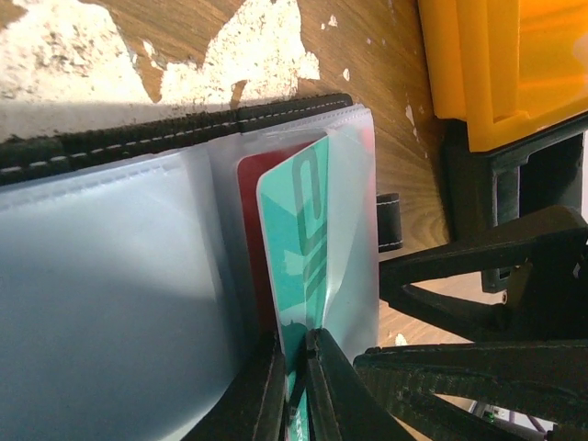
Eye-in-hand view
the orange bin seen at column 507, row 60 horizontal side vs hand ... right
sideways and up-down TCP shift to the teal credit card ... 0.00 m left, then 0.05 m up
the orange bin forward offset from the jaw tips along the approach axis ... 0.11 m
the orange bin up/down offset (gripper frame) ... 0.07 m up
